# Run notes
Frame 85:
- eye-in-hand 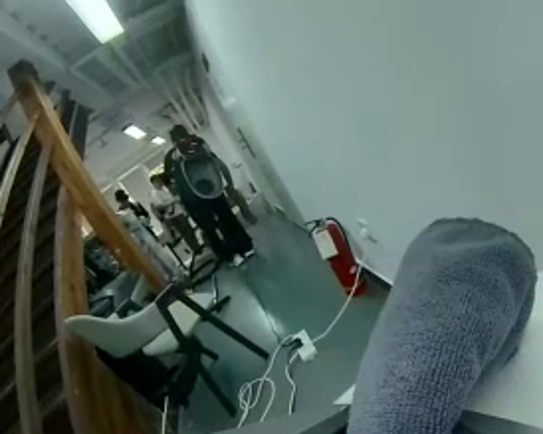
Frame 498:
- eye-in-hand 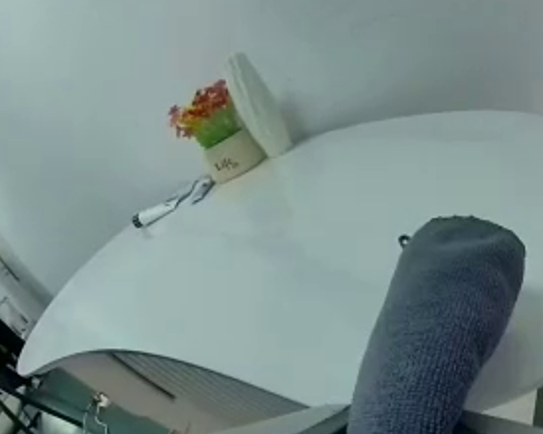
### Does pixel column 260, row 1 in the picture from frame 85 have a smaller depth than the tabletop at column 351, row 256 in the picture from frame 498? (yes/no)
no

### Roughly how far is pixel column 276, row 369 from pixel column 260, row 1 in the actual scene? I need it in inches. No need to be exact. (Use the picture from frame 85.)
approx. 61 inches

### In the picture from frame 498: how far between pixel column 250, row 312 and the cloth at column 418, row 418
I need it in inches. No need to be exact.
approx. 7 inches

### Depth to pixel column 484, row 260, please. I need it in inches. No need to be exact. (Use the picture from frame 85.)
approx. 3 inches

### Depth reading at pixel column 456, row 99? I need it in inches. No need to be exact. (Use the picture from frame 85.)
approx. 16 inches

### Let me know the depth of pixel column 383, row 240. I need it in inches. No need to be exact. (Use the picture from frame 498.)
approx. 8 inches

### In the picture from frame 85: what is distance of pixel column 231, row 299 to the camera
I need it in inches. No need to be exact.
approx. 97 inches

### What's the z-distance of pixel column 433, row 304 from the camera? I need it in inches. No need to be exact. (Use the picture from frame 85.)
approx. 3 inches

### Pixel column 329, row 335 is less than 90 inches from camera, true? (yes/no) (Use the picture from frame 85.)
yes

